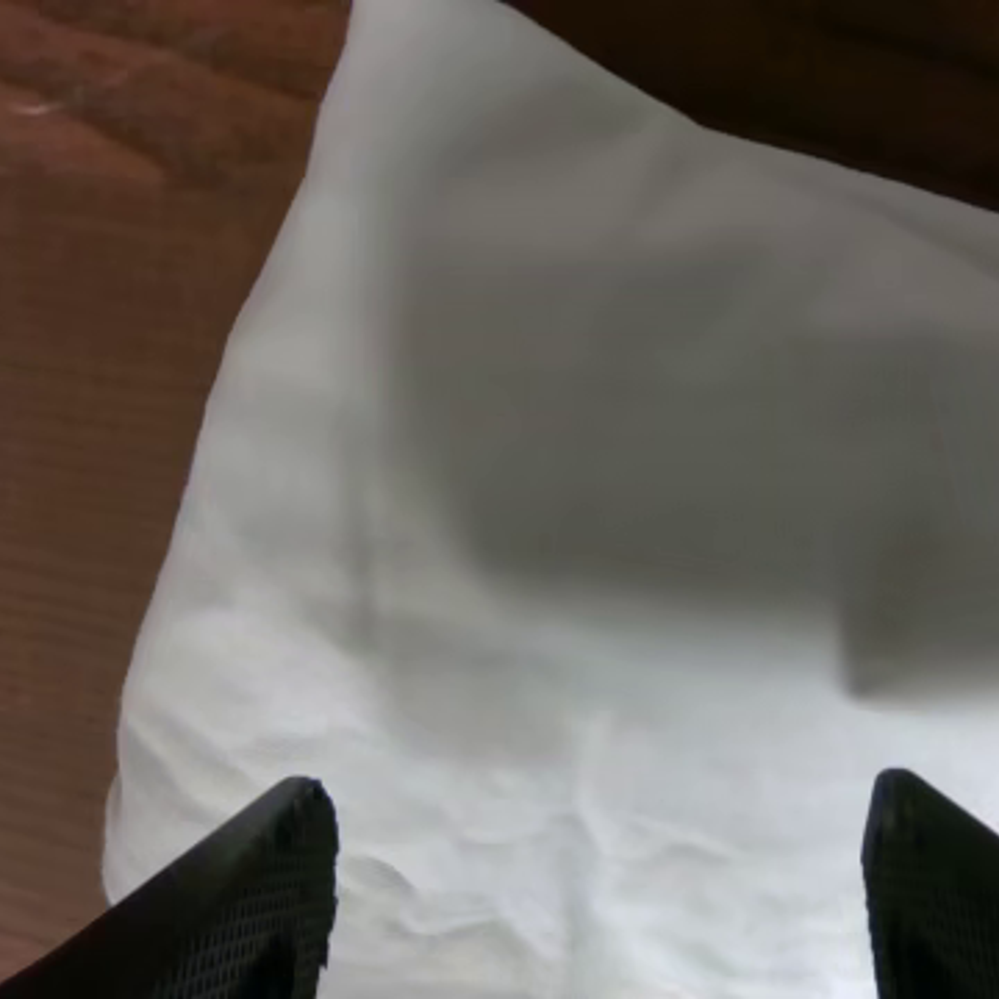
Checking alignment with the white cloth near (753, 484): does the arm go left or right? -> Right
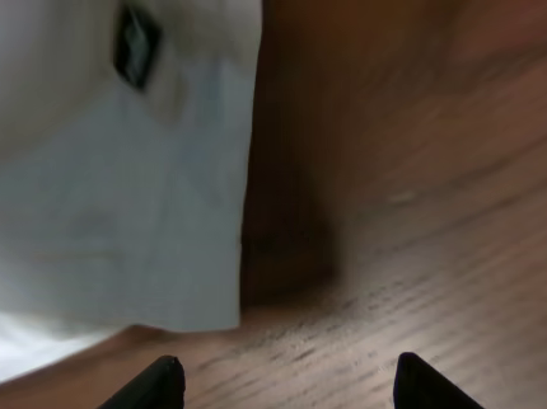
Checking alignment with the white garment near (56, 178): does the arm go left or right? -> Left
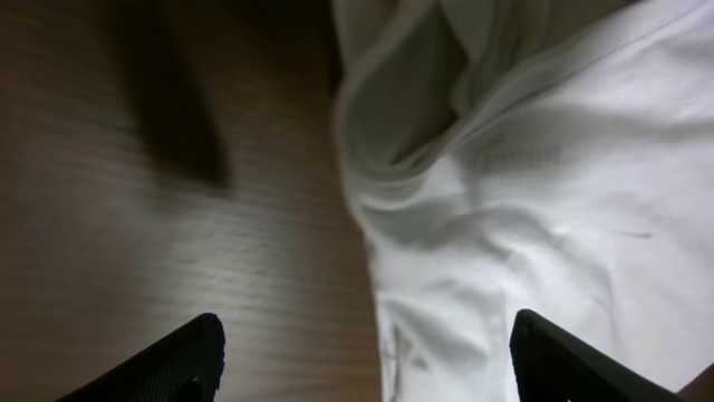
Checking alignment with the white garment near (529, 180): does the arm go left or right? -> Right
